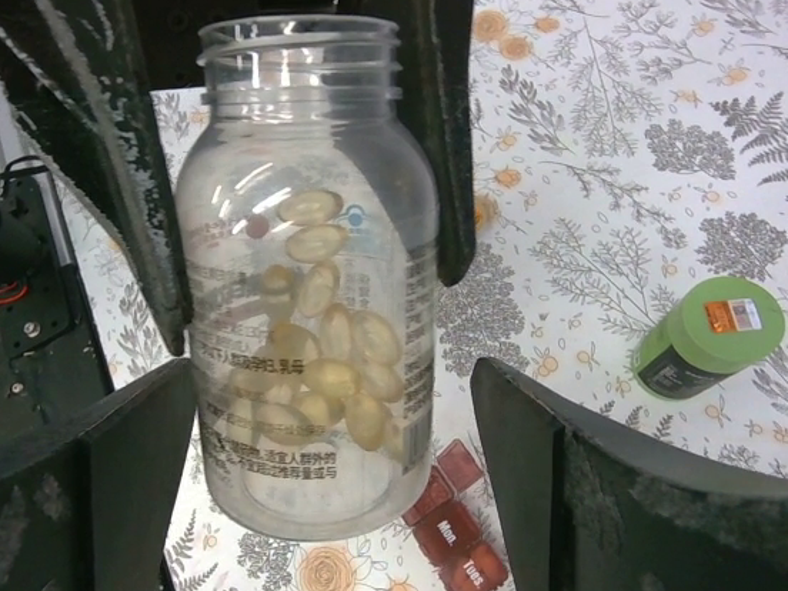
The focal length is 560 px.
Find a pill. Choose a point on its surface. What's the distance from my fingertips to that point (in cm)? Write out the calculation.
Where the fingertips would meet: at (330, 374), depth ≈ 14.9 cm
Pill: at (313, 244), depth ≈ 9.1 cm
Ahead = object depth - fingertip depth = 9.1 - 14.9 = -5.8 cm
Right of the fingertips ≈ -0.2 cm
Down from the fingertips ≈ -2.9 cm
Straight-line distance = √(ahead² + right² + down²) = √((-5.8)² + (-0.2)² + (-2.9)²) = 6.5 cm
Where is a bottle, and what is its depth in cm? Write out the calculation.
Position in the image: (307, 209)
Edges: (288, 16), (338, 537)
Apparent size = √((338 - 288)² + (537 - 16)²) = 523 px
Physical size ≈ 9.2 cm
Depth = focal length · physical size / apparent size = 560 · 9.2 / 523 = 9.9 cm
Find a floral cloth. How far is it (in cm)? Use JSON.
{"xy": [631, 117], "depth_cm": 47.4}
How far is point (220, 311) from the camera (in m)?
0.10
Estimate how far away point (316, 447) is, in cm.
10.0
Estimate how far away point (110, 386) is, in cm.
48.5
